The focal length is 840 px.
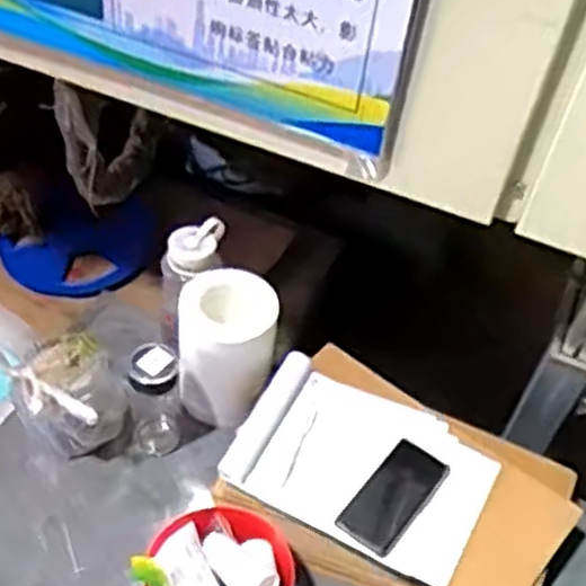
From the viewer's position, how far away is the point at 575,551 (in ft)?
3.571

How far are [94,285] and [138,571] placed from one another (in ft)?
2.795

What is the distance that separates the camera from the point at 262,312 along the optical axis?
1095 millimetres

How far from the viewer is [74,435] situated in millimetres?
1106

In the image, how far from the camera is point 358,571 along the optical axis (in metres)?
0.984

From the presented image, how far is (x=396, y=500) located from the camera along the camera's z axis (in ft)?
4.222

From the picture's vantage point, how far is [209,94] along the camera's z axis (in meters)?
1.018

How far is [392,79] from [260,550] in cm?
54.1

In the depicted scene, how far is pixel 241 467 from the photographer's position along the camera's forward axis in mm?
1035

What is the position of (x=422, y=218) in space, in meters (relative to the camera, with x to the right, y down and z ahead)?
(0.268, -0.150, 1.803)

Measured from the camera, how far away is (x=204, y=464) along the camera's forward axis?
1155mm

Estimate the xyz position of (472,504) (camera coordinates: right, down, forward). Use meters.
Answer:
(0.222, 0.263, 1.026)

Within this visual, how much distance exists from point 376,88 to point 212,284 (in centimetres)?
35.9

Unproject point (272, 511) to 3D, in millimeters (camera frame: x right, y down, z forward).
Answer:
(-26, 271, 1020)

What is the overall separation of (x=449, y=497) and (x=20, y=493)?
577 millimetres

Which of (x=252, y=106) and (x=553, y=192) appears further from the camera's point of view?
(x=252, y=106)

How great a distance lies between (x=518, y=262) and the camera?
1791 millimetres

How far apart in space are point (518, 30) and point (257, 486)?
1.911 ft

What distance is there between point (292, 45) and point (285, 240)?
1.049m
